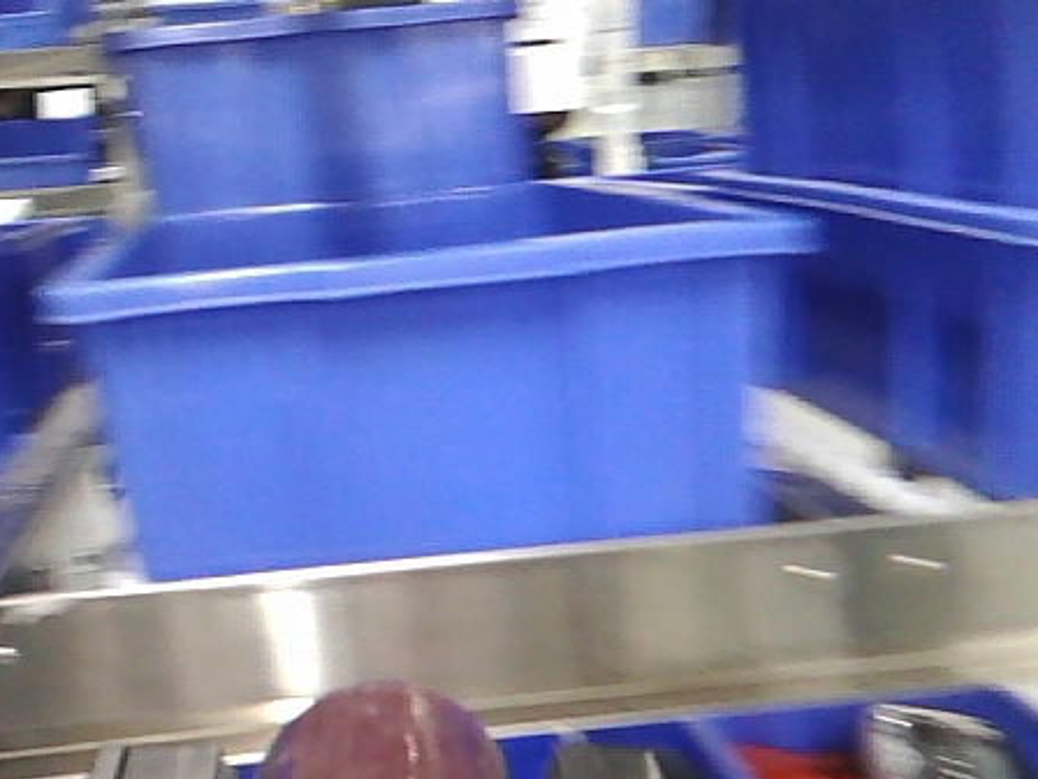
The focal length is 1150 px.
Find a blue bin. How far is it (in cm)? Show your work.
Pixel: (473, 369)
Edges: (105, 404), (767, 343)
Span in pixels = √((767 − 105)² + (404 − 343)²) = 665 px
Actual span ≈ 33.4 cm
Distance from the camera = focal length × actual span / span in pixels = 1150 × 33.4 / 665 = 57.8 cm
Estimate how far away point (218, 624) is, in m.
0.58
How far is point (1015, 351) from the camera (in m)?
0.61
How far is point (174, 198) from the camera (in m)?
1.03
